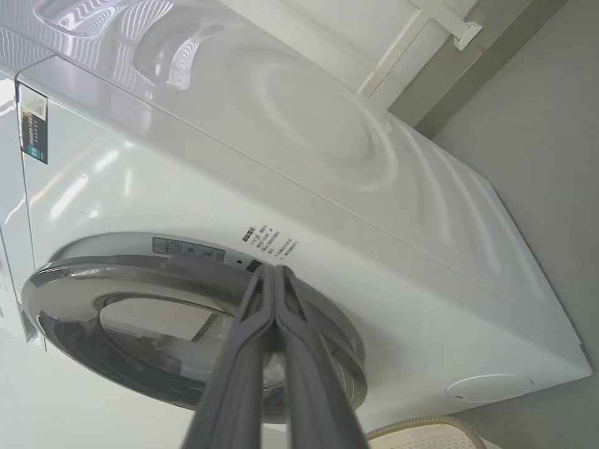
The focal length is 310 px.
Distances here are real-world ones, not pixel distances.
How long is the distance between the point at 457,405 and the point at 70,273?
0.54m

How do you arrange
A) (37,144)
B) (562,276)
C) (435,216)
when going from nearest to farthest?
1. (37,144)
2. (435,216)
3. (562,276)

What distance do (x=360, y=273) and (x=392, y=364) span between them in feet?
0.60

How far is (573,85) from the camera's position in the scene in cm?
64.6

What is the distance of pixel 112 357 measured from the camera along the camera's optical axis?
47.0 cm

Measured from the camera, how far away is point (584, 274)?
488 mm

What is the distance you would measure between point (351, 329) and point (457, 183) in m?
0.34

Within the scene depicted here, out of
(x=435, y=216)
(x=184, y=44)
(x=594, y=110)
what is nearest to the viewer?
(x=184, y=44)

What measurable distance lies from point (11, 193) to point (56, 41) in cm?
14.6

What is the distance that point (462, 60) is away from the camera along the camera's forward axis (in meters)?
0.88

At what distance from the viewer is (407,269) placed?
30.1 cm

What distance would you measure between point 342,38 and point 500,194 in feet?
1.91

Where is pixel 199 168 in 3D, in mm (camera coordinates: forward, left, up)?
(229, 76, 42)

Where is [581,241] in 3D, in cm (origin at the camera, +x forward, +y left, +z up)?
(51.3, -43.3, -2.6)

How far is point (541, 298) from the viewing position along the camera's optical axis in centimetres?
44.0

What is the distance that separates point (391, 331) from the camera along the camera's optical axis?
0.34 meters

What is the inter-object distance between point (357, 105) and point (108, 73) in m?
0.37

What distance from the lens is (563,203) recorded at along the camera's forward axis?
56.4cm

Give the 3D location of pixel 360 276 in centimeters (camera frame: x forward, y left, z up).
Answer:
(28.4, -5.3, -4.6)

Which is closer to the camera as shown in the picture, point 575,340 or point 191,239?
point 191,239

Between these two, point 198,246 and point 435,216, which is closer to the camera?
point 198,246

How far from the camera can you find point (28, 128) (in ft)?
0.70

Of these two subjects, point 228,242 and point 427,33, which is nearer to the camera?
point 228,242
